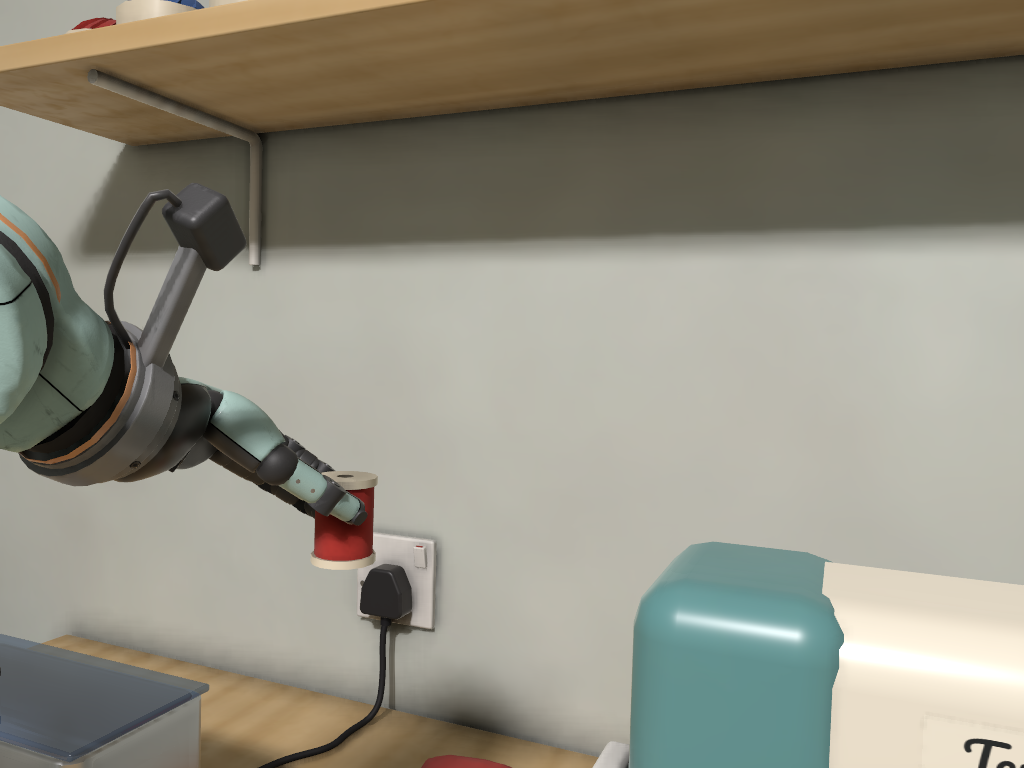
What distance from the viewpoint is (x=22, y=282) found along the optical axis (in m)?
0.240

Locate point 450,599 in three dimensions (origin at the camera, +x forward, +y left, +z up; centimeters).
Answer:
(75.7, 5.9, -20.7)

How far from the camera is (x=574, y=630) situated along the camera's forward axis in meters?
0.710

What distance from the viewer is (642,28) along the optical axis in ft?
1.763

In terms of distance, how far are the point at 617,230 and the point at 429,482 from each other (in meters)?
0.296

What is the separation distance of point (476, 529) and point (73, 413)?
498 mm

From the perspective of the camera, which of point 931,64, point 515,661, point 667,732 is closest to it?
point 667,732

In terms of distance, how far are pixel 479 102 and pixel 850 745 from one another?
0.596 meters

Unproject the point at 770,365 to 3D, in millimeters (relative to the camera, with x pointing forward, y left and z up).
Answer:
(639, -209, 15)

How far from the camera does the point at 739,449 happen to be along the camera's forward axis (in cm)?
65.0

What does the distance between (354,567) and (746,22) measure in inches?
16.75

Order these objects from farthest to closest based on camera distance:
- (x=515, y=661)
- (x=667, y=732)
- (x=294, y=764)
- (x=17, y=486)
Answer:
(x=17, y=486) → (x=515, y=661) → (x=294, y=764) → (x=667, y=732)

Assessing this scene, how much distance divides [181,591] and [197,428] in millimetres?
639

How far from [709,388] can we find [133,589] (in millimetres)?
699

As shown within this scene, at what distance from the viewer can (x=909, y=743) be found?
258 mm

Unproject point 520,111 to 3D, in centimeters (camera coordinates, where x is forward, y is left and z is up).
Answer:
(71.6, -0.8, 24.7)

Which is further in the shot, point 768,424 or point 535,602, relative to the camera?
point 535,602

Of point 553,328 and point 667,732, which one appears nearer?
point 667,732

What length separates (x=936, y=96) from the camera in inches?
23.15

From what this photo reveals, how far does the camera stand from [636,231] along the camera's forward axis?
67.8 centimetres

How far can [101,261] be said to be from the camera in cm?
92.4

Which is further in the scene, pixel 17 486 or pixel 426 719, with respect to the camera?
pixel 17 486

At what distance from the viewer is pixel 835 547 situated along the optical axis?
623 mm
